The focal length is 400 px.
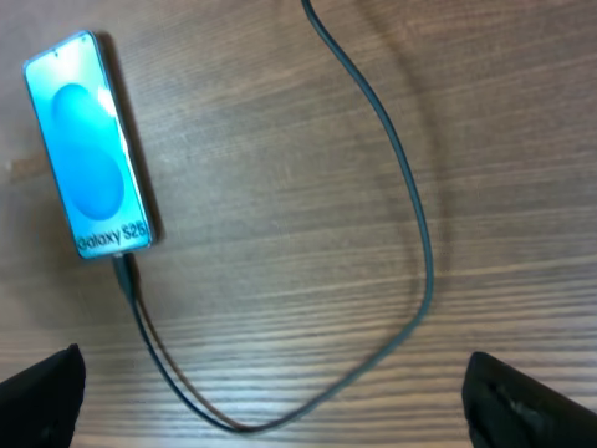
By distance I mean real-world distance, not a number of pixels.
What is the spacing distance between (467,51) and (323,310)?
15.9 cm

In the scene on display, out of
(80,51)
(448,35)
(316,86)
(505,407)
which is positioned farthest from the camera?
(80,51)

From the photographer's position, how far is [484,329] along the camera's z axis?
22.3 cm

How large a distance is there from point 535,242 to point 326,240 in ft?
0.351

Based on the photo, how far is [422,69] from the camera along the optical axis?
20.9cm

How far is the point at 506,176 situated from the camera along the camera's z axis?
20.8cm

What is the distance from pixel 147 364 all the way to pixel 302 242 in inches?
6.11

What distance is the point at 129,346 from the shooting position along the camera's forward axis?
11.55 inches

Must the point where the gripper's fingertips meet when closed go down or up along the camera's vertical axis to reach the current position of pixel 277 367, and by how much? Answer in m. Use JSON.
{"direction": "down", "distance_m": 0.059}

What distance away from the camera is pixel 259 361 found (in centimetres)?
26.5

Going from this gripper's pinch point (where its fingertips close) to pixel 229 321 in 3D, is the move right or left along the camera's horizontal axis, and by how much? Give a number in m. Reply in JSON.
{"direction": "left", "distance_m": 0.040}

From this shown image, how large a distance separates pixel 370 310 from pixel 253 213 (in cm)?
9.1

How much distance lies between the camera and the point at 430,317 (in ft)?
0.755

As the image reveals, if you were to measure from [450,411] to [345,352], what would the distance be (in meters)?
0.067

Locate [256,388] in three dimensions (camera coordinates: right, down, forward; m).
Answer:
(-0.028, 0.111, 0.269)

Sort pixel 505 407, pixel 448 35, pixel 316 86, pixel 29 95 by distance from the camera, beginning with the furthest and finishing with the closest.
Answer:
pixel 29 95 > pixel 316 86 > pixel 448 35 > pixel 505 407

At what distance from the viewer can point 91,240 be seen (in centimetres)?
27.6

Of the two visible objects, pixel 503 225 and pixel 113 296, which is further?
pixel 113 296

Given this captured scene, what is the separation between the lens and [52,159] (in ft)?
0.897

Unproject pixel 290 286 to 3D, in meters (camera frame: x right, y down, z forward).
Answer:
(-0.005, 0.039, 0.250)

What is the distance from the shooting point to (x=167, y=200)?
263 millimetres

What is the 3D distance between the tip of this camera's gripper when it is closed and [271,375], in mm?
182

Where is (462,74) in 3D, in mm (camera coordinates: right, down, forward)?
(81, -75, 205)

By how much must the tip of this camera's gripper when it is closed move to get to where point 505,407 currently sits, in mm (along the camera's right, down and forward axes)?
(46, 1, -14)

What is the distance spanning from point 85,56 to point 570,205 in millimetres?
293

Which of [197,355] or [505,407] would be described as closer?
[505,407]

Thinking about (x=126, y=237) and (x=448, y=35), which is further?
(x=126, y=237)
